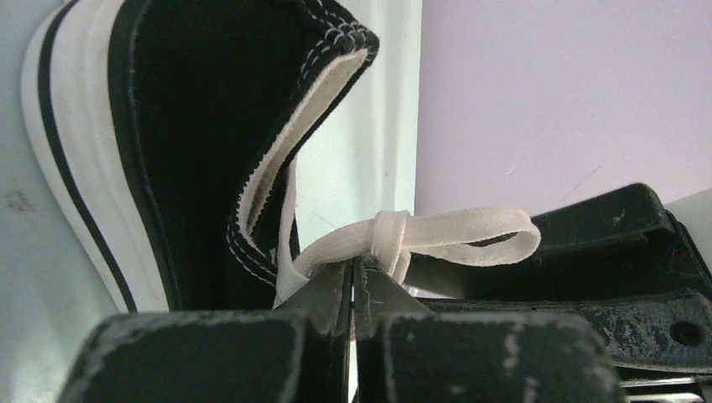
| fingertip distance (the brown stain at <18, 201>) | 0.103m |
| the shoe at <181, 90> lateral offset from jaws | 0.036m to the left |
